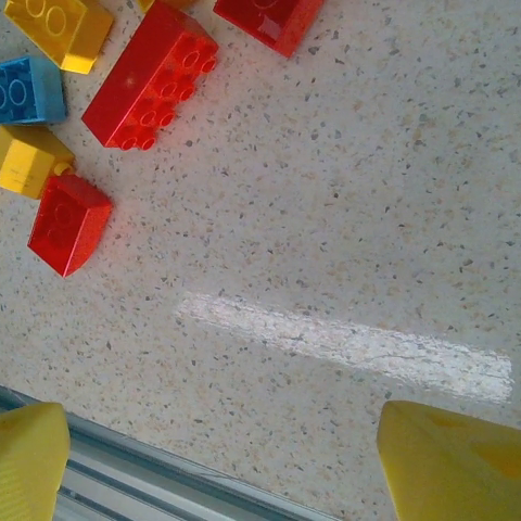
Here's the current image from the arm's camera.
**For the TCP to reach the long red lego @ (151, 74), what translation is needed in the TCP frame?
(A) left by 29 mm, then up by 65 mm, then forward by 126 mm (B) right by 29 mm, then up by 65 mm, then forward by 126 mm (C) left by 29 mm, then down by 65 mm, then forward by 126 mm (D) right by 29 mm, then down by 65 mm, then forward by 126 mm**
(A) left by 29 mm, then up by 65 mm, then forward by 126 mm

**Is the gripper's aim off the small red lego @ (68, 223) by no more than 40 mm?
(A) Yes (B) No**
(B) No

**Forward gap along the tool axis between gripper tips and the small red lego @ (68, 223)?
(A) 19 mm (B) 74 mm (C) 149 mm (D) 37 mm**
(C) 149 mm

